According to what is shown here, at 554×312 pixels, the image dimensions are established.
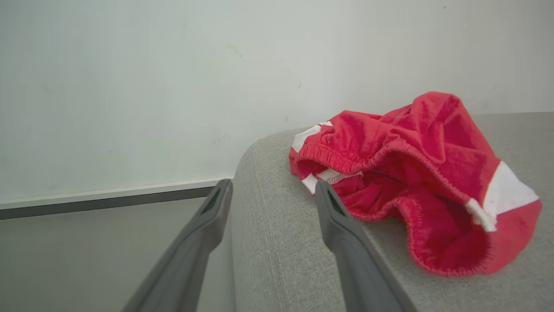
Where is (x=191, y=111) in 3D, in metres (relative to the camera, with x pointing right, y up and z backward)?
(-0.217, 0.158, -0.537)

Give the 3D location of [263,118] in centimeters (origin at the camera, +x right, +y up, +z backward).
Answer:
(-3.7, 15.1, -59.0)

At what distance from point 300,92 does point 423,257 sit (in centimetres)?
50.8

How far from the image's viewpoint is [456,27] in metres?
0.53

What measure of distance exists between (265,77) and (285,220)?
427mm

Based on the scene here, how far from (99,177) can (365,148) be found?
713 millimetres

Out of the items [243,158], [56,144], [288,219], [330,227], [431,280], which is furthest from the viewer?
[56,144]

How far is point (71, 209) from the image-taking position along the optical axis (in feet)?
2.03

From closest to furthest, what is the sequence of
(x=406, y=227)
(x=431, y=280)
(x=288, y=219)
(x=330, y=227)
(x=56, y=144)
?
1. (x=330, y=227)
2. (x=431, y=280)
3. (x=406, y=227)
4. (x=288, y=219)
5. (x=56, y=144)

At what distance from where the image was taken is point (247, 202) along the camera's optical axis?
269mm

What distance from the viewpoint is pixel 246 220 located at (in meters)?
0.25

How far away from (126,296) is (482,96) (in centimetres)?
117.6

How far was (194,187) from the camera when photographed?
2.177 ft

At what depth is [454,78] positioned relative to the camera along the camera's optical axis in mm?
623

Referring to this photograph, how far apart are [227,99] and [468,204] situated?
523 millimetres

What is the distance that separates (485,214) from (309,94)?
20.19 inches

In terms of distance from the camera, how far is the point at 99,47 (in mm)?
420

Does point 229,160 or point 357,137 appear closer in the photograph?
point 357,137

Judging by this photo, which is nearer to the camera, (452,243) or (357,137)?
(452,243)

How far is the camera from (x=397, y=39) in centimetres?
52.7

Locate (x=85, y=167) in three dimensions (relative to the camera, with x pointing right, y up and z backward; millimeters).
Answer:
(-526, 15, -562)

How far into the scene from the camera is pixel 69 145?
0.52 metres

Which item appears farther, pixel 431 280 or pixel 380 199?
pixel 380 199
